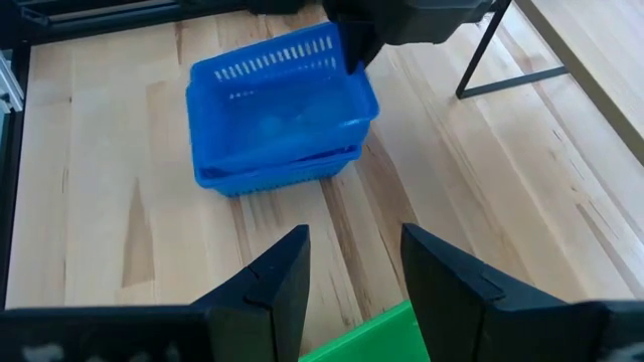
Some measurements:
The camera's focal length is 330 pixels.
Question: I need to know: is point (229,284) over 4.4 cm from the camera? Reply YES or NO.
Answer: YES

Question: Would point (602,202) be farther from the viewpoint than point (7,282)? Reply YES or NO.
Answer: YES

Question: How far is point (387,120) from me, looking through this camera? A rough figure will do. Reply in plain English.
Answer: Estimated at 40 cm.

